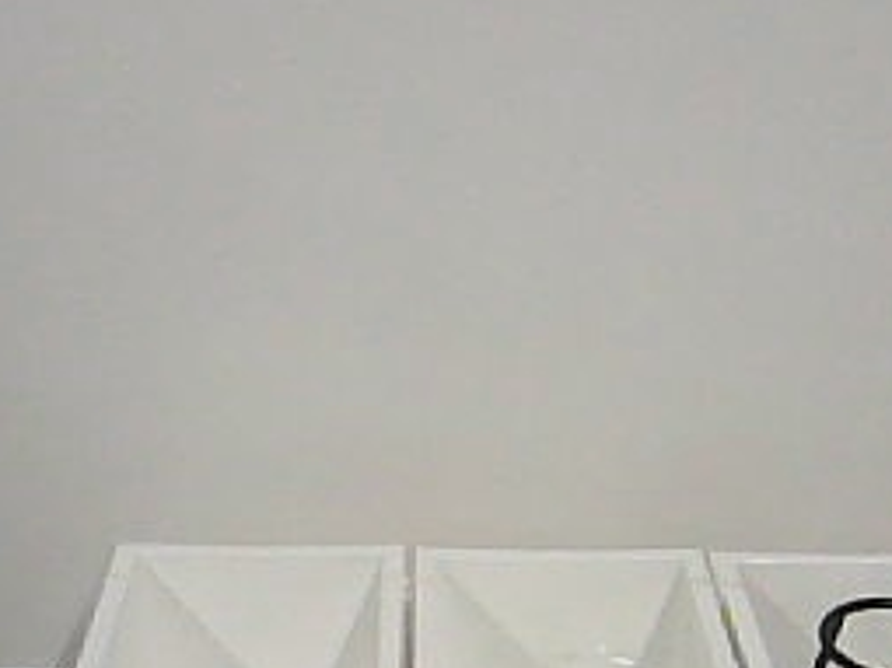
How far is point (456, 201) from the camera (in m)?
0.901
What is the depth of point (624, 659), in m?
0.927
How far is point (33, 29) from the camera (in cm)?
86.9
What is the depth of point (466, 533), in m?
0.981
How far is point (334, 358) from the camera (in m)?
0.938
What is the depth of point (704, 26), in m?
0.867
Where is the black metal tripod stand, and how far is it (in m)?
(830, 620), 0.909 m
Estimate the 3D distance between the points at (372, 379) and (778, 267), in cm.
22.5
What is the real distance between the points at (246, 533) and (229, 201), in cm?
19.1
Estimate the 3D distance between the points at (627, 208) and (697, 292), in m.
0.060
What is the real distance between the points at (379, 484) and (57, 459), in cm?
18.0
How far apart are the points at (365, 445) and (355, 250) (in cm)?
11.2
